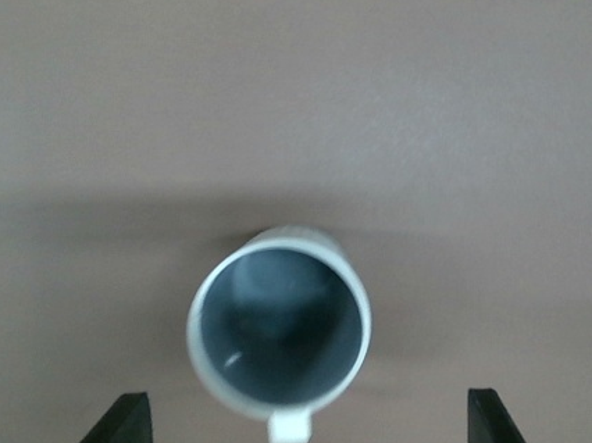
The lateral correction needed for the cup is to the left.
